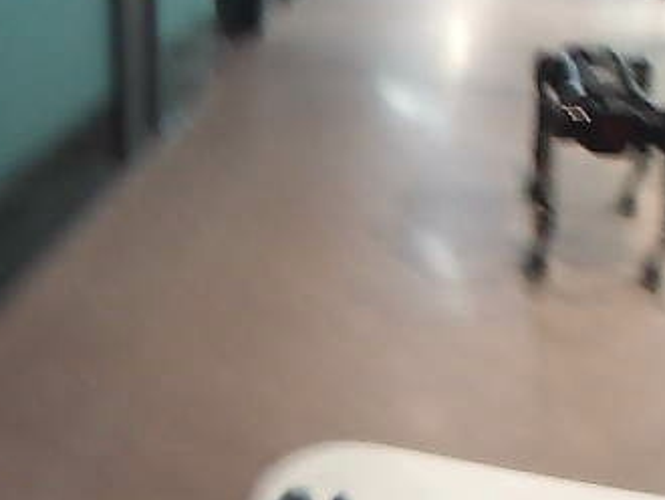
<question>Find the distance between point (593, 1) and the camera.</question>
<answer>Point (593, 1) is at a depth of 5.4 metres.</answer>
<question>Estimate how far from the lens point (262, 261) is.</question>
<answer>Measured from the camera, point (262, 261) is 2.3 metres away.</answer>
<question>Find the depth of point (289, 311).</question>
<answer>Along the camera's viewing axis, point (289, 311) is 2.1 metres out.</answer>
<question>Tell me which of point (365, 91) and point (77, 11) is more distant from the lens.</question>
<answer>Between point (365, 91) and point (77, 11), the greater distance from the camera belongs to point (365, 91).</answer>
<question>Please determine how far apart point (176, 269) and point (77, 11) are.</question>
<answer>The distance separating point (176, 269) and point (77, 11) is roughly 0.7 metres.</answer>
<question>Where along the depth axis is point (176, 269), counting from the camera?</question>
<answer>Point (176, 269) has a depth from the camera of 2.3 metres.</answer>
